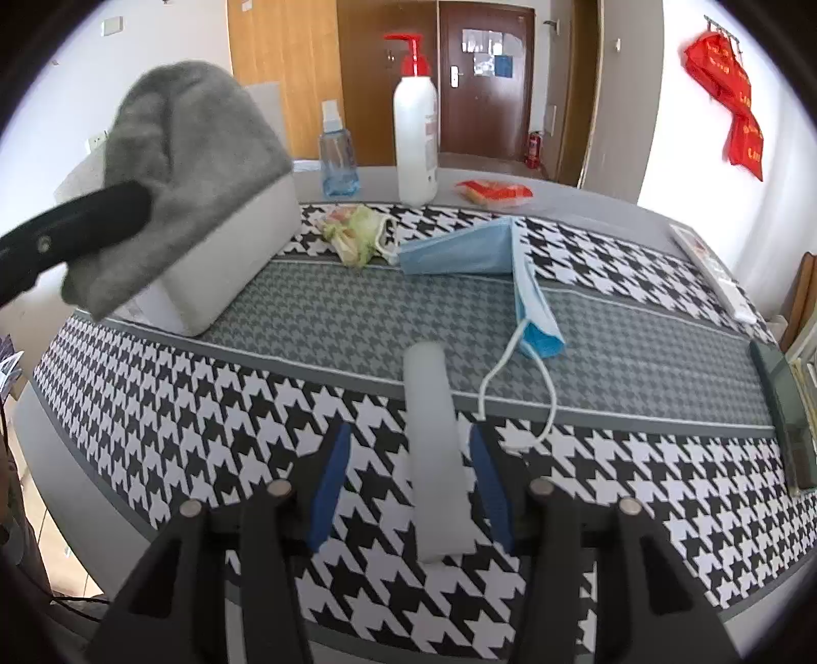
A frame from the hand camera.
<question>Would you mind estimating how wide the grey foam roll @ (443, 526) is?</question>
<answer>2.2 cm</answer>
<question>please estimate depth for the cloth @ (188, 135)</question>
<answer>6.2 cm</answer>
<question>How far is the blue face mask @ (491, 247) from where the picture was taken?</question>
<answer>20.7 cm</answer>
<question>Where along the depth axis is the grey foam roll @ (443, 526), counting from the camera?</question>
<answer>10.8 cm</answer>
